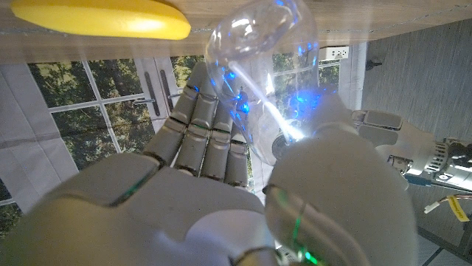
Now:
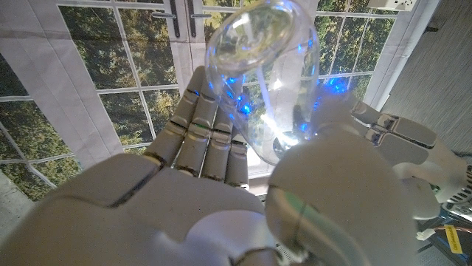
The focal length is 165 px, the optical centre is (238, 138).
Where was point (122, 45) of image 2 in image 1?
[107, 132]
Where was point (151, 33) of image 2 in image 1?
[134, 117]
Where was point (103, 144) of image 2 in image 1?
hidden
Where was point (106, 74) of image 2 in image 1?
[92, 161]
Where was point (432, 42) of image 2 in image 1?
[382, 72]
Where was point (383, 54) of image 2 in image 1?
[341, 91]
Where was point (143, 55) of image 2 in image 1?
[127, 136]
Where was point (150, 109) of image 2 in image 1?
hidden
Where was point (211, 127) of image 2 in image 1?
moved
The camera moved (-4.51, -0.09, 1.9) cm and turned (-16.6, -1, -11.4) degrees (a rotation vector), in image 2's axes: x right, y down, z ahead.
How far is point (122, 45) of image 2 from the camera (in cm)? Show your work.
In image 1: (107, 132)
Lens distortion: small, but non-square pixels can throw off triangulation
Estimated depth ~ 44.7 cm
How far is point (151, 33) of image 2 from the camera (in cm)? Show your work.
In image 1: (134, 117)
Lens distortion: small, but non-square pixels can throw off triangulation
Estimated depth ~ 45.1 cm
